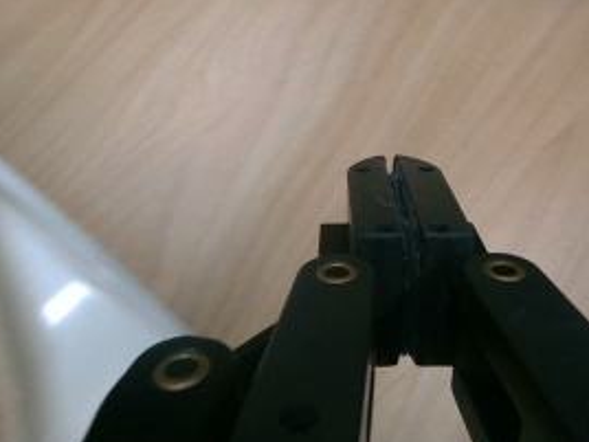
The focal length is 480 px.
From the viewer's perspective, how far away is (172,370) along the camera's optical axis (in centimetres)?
6.5

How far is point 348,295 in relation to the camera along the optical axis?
0.072 meters

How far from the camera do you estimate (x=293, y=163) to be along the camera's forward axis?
22.0 cm

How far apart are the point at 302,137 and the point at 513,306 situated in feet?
0.554

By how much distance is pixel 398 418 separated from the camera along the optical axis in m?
0.188

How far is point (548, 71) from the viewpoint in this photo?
23.6 cm

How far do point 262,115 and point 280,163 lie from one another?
1.03 inches

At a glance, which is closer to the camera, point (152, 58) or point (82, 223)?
point (82, 223)

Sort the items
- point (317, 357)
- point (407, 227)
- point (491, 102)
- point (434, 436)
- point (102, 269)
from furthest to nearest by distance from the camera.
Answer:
point (491, 102) > point (102, 269) > point (434, 436) > point (407, 227) > point (317, 357)

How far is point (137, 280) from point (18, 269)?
0.151 feet

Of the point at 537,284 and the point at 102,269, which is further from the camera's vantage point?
the point at 102,269

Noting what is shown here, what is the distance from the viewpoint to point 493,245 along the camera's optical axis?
0.684ft

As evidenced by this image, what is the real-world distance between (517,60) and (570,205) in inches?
3.27

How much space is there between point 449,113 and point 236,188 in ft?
0.361

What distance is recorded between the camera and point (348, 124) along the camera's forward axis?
0.226 m

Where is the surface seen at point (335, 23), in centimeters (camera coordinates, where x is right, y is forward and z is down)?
(2.1, 24.3, -10.3)

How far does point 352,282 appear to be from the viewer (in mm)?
75

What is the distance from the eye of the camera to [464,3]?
0.248 m

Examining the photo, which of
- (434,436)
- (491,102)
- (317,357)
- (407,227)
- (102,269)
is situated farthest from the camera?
(491,102)

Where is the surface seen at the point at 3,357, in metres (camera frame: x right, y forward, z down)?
(-0.109, 0.196, 0.051)

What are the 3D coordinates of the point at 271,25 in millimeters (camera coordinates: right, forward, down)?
(-11, 242, -100)

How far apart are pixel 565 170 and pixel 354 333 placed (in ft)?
0.668

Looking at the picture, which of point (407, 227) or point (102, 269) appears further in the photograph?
point (102, 269)
